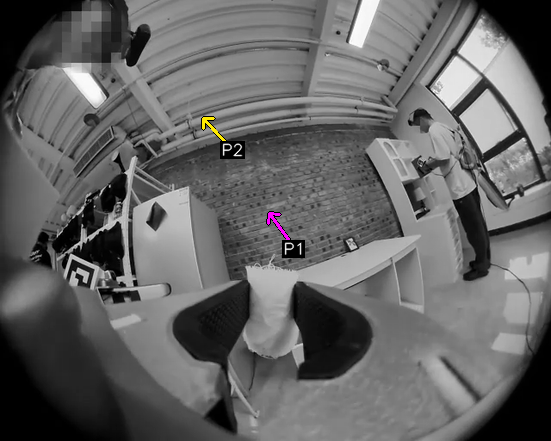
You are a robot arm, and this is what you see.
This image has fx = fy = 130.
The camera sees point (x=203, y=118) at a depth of 1.08 m.
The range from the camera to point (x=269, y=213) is 1.31 m.
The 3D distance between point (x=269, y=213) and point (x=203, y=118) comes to 1.25 m.
